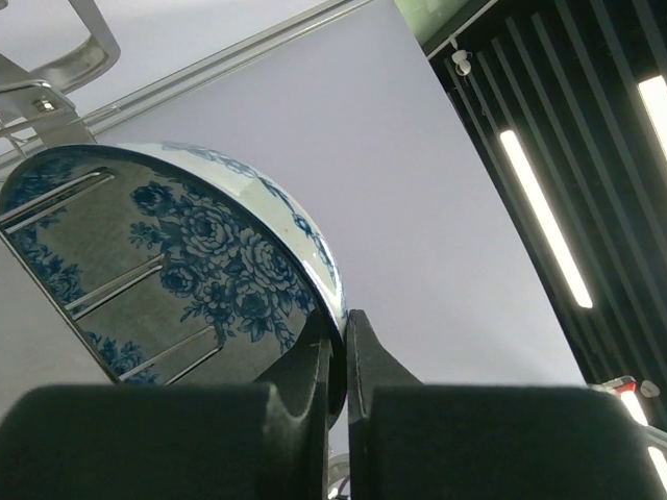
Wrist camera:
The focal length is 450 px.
How long would a straight line from point (415, 192) to point (492, 170) be in mm? Number only.
Answer:
1905
Give me the range from the camera to point (520, 172). Report lengths in mm. Number only.
Answer:
2397
Measure point (355, 83) to point (24, 199), straight line. Report lengths in mm. Number only.
Answer:
784
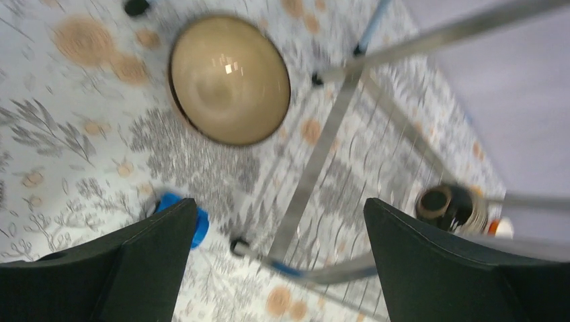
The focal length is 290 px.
How long would a straight line from point (164, 174) to point (337, 274) be in mm? Number only.
Answer:
201
Give me the range from the camera to point (345, 42). Report lengths in mm. Number only.
Answer:
464
Measure point (437, 278) to point (105, 69), straight line. Report lengths in mm. Number only.
Answer:
311
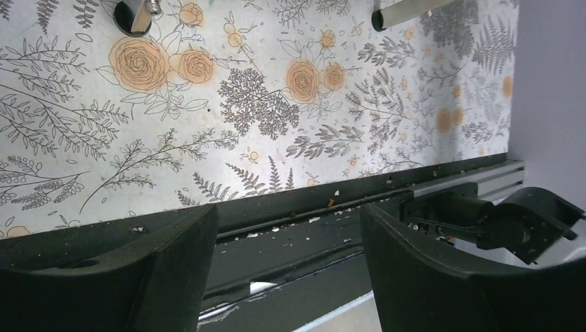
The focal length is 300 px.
How long would a straight line from point (377, 33) to point (511, 84) be in mm? Number only.
Answer:
371
Give me the range from the camera to point (364, 108). Report lengths in mm. Number only.
Answer:
349
Measure point (537, 216) to point (364, 108), straight line. Report lengths in mm. Number only.
Answer:
226
